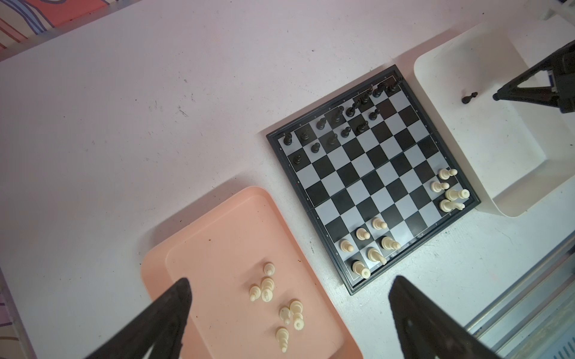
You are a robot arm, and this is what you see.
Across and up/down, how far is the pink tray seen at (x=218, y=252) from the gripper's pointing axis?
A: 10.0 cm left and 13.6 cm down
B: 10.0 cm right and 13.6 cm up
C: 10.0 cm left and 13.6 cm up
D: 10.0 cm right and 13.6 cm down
A
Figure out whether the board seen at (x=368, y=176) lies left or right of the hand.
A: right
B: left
A
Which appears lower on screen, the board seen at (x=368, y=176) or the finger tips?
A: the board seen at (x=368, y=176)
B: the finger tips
B
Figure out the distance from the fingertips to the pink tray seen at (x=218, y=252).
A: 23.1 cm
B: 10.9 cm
A
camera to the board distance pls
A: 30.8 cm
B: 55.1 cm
A
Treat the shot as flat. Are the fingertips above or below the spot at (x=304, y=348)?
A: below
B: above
B
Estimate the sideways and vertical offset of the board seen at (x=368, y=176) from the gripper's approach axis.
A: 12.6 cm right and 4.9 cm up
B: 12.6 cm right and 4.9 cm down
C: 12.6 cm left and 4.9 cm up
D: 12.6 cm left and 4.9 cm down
B
